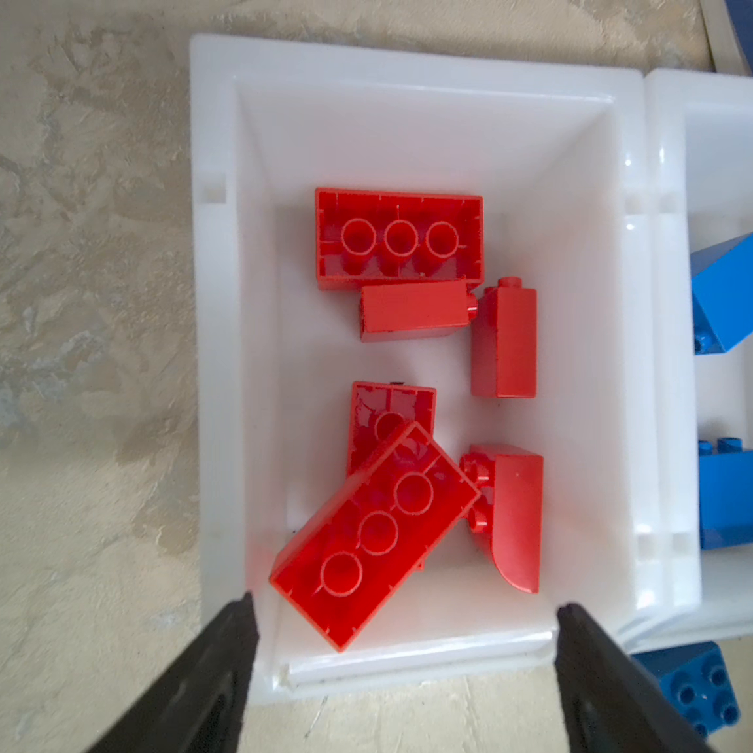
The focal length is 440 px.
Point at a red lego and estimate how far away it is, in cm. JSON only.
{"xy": [400, 502], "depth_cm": 14.1}
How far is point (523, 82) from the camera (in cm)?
11.8
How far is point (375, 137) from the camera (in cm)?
13.3
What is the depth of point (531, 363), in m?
0.163
